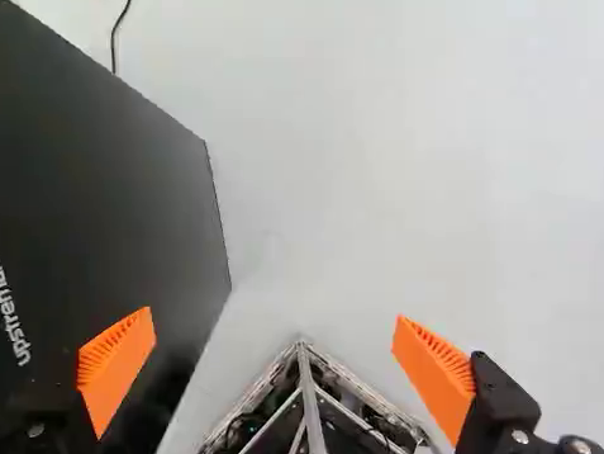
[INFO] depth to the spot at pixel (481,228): 97.2 cm
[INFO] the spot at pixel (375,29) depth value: 90.6 cm
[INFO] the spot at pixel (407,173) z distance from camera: 94.4 cm
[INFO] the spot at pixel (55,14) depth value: 85.2 cm
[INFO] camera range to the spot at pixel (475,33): 92.6 cm
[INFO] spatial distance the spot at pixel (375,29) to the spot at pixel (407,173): 40.1 cm
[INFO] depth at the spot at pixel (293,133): 90.9 cm
